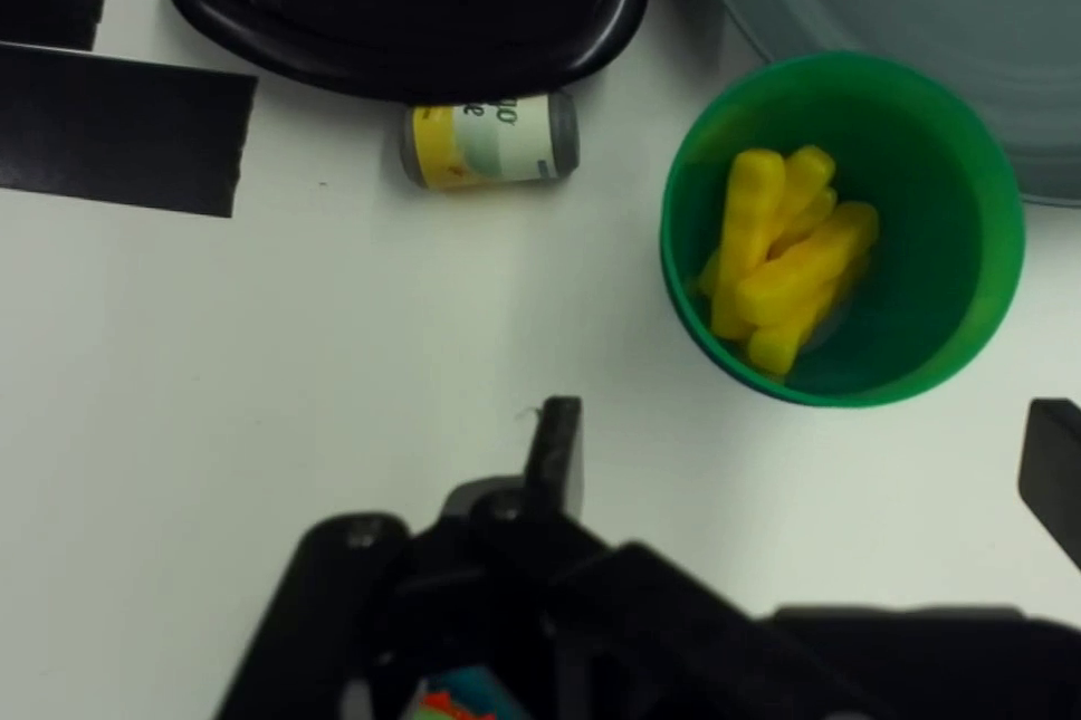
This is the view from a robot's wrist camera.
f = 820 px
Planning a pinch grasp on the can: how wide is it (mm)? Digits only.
26

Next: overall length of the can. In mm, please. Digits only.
54

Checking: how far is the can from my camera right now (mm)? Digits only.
250

